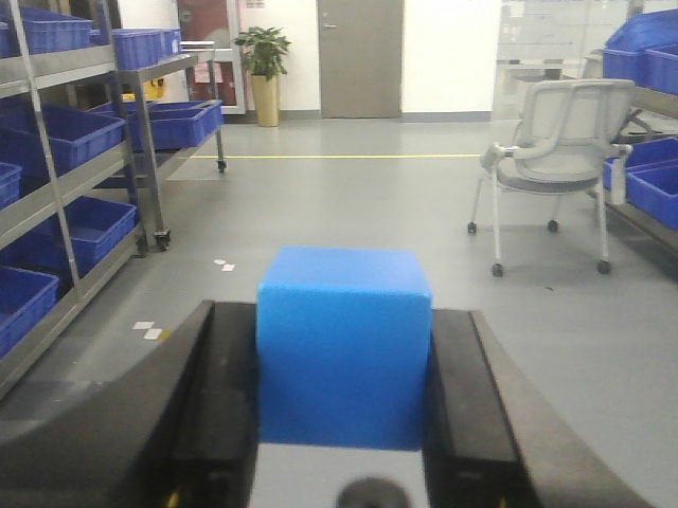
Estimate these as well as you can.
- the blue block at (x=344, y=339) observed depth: 3.8 in
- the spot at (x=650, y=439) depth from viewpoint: 56.0 in
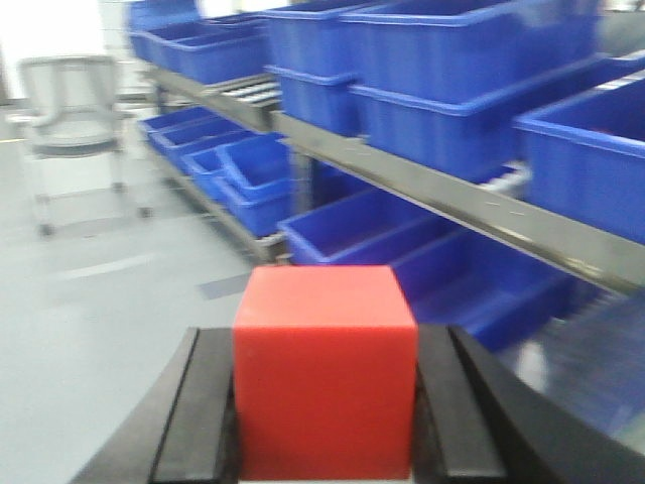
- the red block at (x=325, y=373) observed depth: 3.7 in
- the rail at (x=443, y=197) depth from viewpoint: 42.6 in
